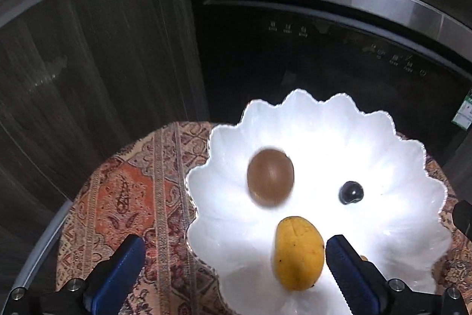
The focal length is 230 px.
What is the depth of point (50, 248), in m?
0.32
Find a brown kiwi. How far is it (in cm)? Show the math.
Location: (270, 177)
Opposite edges: (270, 148), (270, 208)
Size in pixels = 208 - 148 = 60 px
Real size: about 6.4 cm
Distance from the camera = focal length * real size / size in pixels = 230 * 6.4 / 60 = 24.5 cm
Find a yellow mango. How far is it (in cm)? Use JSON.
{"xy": [299, 257], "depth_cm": 19.4}
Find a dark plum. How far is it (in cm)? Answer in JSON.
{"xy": [350, 193], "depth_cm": 24.4}
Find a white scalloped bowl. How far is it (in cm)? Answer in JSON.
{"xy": [389, 150], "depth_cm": 25.2}
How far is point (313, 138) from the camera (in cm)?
29.0
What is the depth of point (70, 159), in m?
0.33
